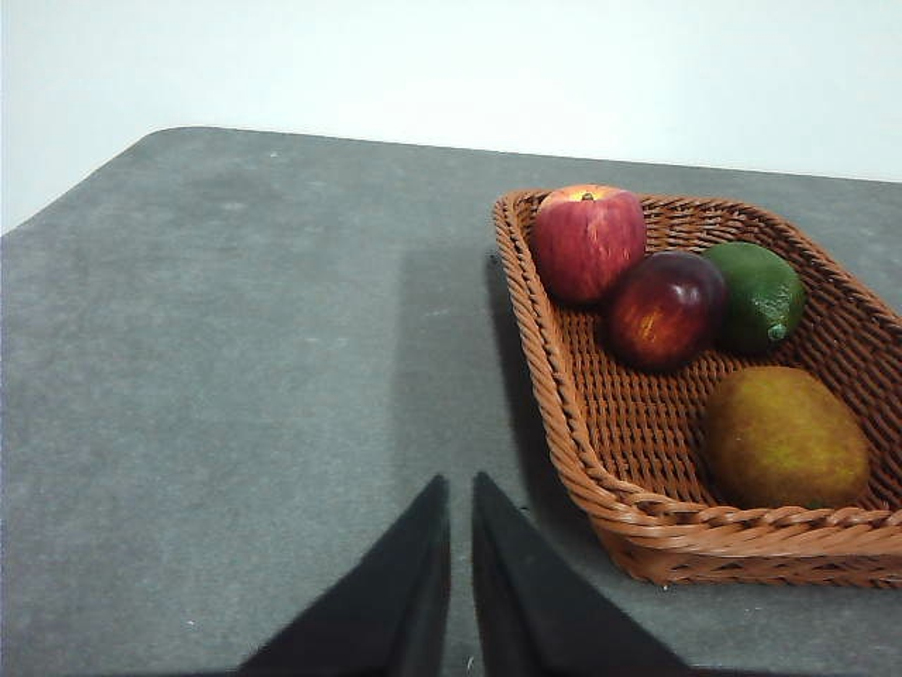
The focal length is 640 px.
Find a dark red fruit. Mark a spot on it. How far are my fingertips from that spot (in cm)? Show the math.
Where the fingertips would meet: pixel (466, 492), depth ≈ 12.3 cm
Dark red fruit: pixel (665, 306), depth ≈ 32.1 cm
Forward = object depth - fingertip depth = 32.1 - 12.3 = 19.8 cm
Right of the fingertips ≈ 10.1 cm
Down from the fingertips ≈ -4.6 cm
Straight-line distance = sqrt(forward^2 + right^2 + down^2) = sqrt(19.8^2 + 10.1^2 + (-4.6)^2) = 22.7 cm
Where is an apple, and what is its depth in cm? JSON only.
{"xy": [588, 243], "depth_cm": 36.4}
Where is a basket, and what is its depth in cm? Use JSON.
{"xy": [565, 423], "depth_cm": 22.7}
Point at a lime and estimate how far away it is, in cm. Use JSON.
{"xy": [758, 292], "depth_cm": 34.3}
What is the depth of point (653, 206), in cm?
43.4
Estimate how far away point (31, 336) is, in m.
0.343
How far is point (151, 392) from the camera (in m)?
0.314
